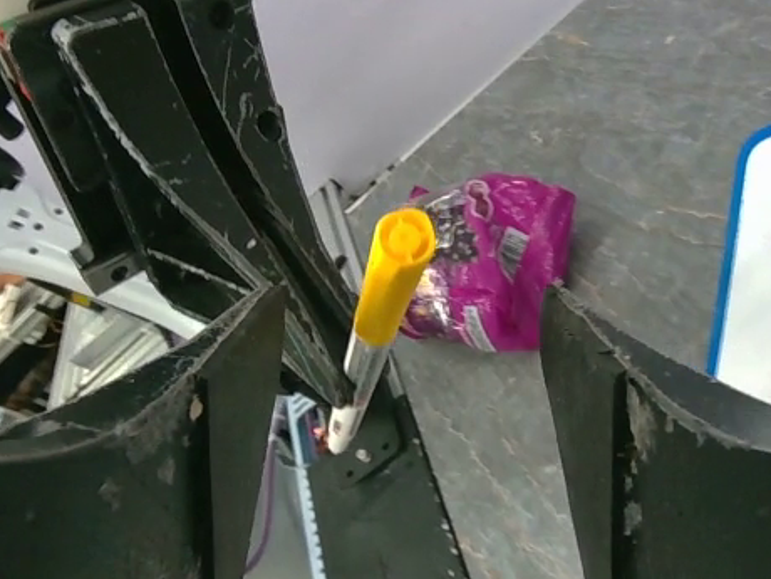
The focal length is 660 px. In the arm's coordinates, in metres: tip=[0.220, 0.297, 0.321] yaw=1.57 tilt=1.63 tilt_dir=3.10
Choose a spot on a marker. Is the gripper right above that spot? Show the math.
Marker: pixel (406, 239)
Where the gripper would land: (409, 303)
Offset right in the image ≈ 0.014 m
Offset up in the image ≈ -0.003 m
Image right, in the arm's axes = (cos(yaw), sin(yaw)) = (cos(1.57), sin(1.57)) = (0.001, 1.000)
Image up, in the arm's axes = (-sin(yaw), cos(yaw)) = (-1.000, 0.001)
Move = offset right × image right + offset up × image up = 0.014 × (0.001, 1.000) + (-0.003) × (-1.000, 0.001) = (0.003, 0.014) m
Target = tip + move = (0.220, 0.297) + (0.003, 0.014) = (0.223, 0.311) m
Length of the move = √(0.003² + 0.014²) = 0.014 m
Lined up (within 0.02 m)? 0.014 < 0.02, so yes
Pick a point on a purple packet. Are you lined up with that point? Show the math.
Purple packet: pixel (501, 225)
Where the gripper would land: (409, 303)
Offset right in the image ≈ -0.093 m, after correcting for the viewing angle (in raw pixels, the point is right of the landing spot)
Offset up in the image ≈ 0.267 m
Image right, in the arm's axes = (cos(yaw), sin(yaw)) = (cos(1.57), sin(1.57)) = (0.001, 1.000)
Image up, in the arm's axes = (-sin(yaw), cos(yaw)) = (-1.000, 0.001)
Move = offset right × image right + offset up × image up = -0.093 × (0.001, 1.000) + 0.267 × (-1.000, 0.001) = (-0.267, -0.093) m
Target = tip + move = (0.220, 0.297) + (-0.267, -0.093) = (-0.047, 0.204) m
Length of the move = √((-0.267)² + (-0.093)²) = 0.283 m
Lined up (within 0.02 m)? 0.283 ≥ 0.02, so no
